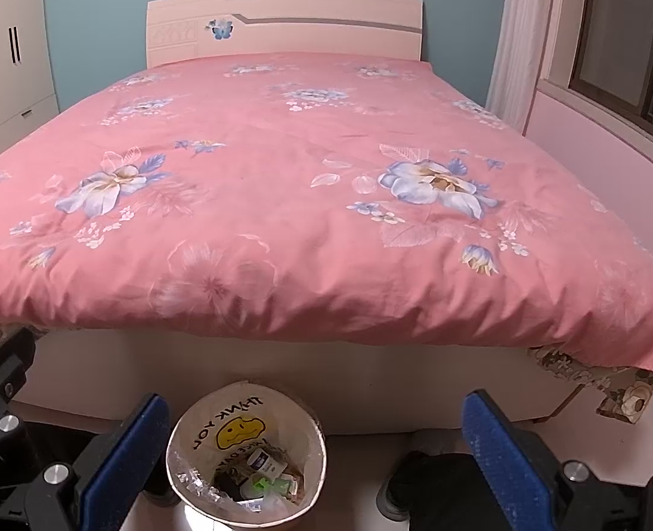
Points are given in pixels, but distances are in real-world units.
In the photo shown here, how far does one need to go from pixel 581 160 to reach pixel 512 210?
133.0 centimetres

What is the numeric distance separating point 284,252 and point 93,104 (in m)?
1.402

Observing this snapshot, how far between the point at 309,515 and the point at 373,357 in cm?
39.6

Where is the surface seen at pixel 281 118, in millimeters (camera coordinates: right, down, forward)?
(-116, -388, 902)

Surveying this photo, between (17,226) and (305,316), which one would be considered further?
(17,226)

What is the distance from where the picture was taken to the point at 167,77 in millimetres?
1564

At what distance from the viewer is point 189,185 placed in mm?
581

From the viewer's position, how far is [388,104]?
1.082m

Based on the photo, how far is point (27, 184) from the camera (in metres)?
0.621

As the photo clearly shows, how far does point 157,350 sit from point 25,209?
0.406 meters

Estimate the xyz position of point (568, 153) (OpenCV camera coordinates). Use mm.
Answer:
(1254, -605, 1533)

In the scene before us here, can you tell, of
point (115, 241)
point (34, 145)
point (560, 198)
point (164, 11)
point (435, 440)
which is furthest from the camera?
point (164, 11)

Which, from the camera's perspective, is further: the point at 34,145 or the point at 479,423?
the point at 34,145

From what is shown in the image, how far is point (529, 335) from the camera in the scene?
1.411 ft

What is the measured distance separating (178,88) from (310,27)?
1116 mm

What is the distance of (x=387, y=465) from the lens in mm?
741

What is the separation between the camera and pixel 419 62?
2.023m

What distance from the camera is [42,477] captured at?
0.183ft

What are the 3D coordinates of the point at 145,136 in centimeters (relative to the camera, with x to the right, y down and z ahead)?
(-44.0, -32.8, 78.5)

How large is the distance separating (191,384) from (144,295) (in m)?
0.295

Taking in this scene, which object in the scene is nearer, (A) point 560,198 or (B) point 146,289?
(B) point 146,289

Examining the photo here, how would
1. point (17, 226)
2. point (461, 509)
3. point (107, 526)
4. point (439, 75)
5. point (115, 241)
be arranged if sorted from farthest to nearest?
point (439, 75), point (17, 226), point (115, 241), point (461, 509), point (107, 526)

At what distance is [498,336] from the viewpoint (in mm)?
429
